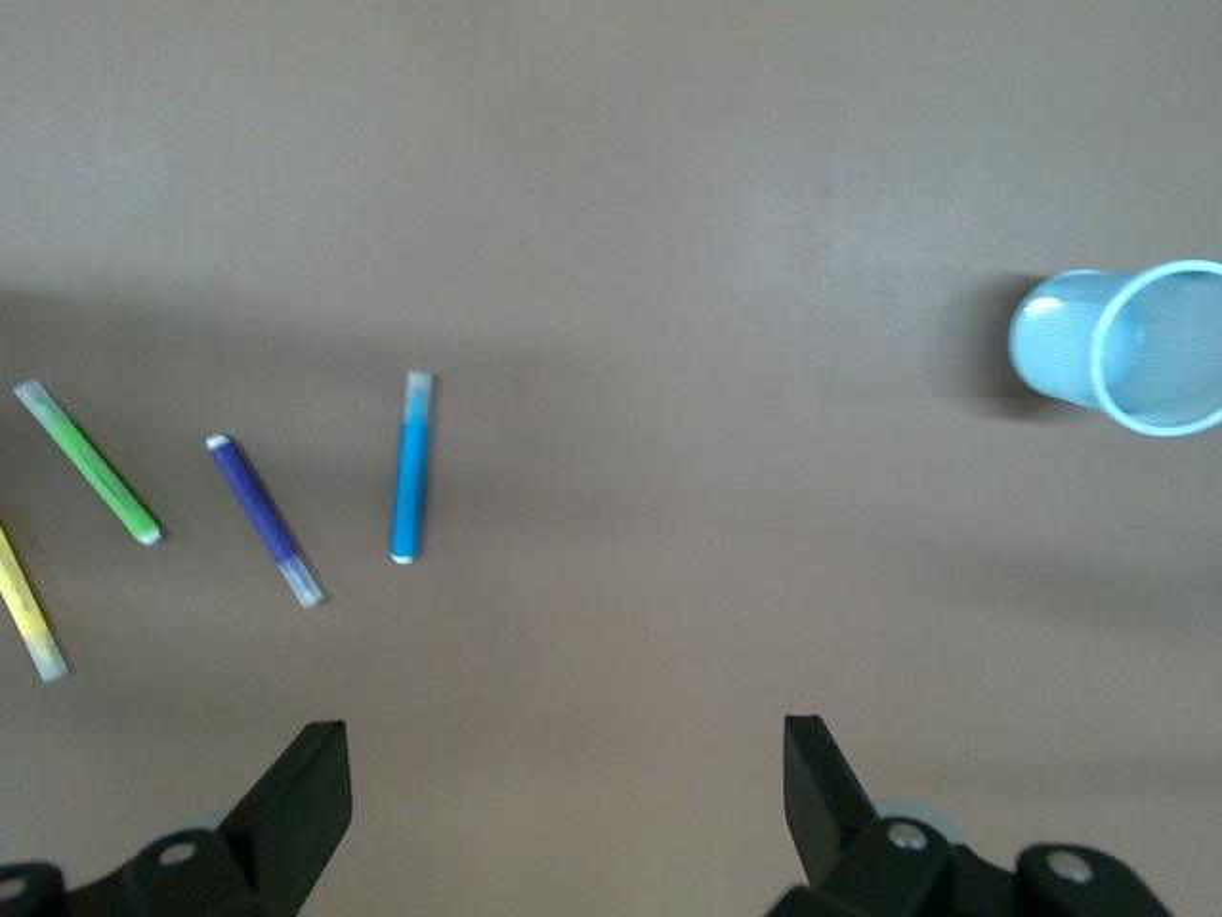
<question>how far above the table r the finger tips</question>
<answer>340 mm</answer>
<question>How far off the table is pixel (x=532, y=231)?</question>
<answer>0 mm</answer>
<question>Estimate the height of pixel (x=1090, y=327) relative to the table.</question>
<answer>86 mm</answer>
